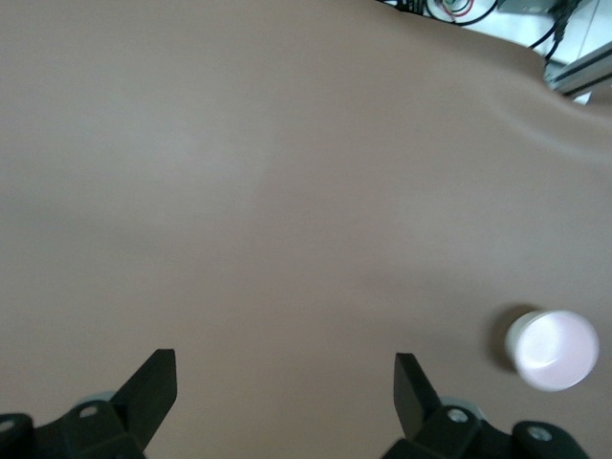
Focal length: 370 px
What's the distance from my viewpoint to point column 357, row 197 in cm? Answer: Roughly 59.1 centimeters
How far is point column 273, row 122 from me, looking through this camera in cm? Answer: Roughly 58.3 centimeters
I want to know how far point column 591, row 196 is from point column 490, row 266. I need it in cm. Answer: Roughly 19.7 centimeters
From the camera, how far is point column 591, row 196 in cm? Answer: Roughly 59.2 centimeters
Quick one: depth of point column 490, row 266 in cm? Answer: Roughly 59.7 centimeters
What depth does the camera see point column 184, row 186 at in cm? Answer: Roughly 58.7 centimeters
